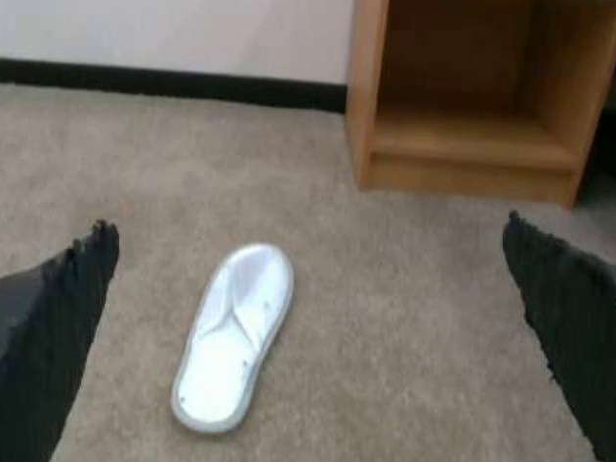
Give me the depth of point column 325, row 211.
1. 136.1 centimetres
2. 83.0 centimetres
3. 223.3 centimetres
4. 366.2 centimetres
2
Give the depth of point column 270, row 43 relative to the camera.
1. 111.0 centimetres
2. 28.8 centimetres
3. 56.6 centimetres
1
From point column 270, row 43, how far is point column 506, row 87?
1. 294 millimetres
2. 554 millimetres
2
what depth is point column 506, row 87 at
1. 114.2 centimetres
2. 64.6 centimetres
1
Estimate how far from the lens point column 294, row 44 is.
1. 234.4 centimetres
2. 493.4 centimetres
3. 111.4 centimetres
3
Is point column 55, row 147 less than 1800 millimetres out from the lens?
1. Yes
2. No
1
